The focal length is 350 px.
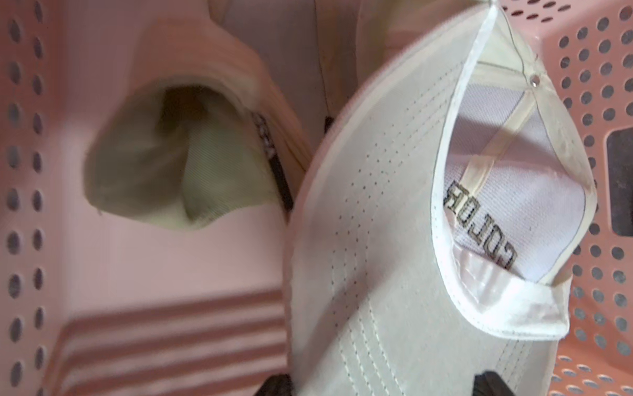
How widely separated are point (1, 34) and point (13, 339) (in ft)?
0.345

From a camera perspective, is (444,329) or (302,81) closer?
(444,329)

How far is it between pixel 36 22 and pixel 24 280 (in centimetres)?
10.0

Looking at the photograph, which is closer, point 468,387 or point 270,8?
point 468,387

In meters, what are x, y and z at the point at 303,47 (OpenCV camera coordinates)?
(-0.005, -0.072, 0.184)

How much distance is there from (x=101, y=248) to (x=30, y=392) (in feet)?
0.189

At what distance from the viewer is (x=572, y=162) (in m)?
0.191

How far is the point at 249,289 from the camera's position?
8.06 inches

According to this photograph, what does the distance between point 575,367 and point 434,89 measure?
20.2 centimetres

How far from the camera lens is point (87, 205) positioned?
193mm

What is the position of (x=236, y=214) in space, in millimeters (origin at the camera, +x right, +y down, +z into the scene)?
(-41, 8, 203)

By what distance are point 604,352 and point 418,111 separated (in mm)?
221

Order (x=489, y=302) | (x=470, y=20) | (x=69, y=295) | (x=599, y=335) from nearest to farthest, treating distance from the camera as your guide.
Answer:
(x=470, y=20) < (x=489, y=302) < (x=69, y=295) < (x=599, y=335)

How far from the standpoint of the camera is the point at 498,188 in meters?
0.172

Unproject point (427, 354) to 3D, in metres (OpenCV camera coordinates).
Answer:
(0.040, 0.052, 0.121)

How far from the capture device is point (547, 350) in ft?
0.526

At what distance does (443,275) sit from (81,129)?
18.1cm

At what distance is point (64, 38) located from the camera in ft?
0.635

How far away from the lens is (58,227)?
0.187 metres

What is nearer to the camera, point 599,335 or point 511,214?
point 511,214

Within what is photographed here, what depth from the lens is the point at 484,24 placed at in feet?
0.384

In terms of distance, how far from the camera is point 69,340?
191mm

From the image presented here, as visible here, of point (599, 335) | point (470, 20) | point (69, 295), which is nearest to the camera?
point (470, 20)
